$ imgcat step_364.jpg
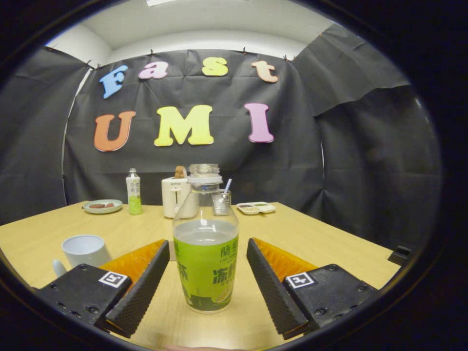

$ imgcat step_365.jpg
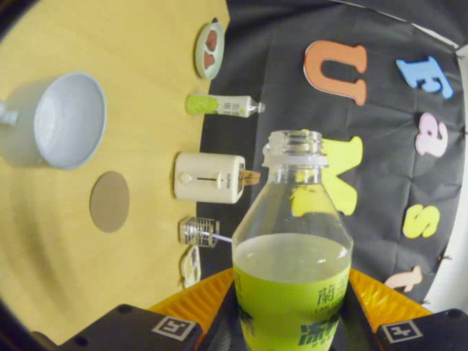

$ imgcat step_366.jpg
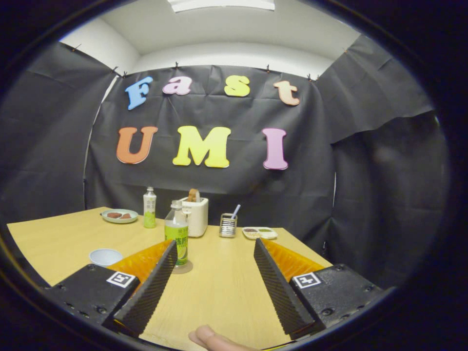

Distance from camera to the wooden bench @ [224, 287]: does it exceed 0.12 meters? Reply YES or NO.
YES

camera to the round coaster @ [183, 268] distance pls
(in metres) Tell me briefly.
Somewhere near 0.35 meters.

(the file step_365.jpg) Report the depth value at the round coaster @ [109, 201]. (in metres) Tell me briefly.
About 0.39 meters.

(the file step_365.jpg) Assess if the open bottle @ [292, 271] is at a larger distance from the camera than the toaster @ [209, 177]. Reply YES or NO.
NO

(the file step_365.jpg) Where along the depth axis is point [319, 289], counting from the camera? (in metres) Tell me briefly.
Roughly 0.08 meters.

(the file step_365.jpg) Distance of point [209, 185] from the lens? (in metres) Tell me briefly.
That's 0.58 meters.

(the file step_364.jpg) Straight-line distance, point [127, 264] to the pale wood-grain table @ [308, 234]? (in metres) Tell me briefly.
Around 0.45 meters, point to point.

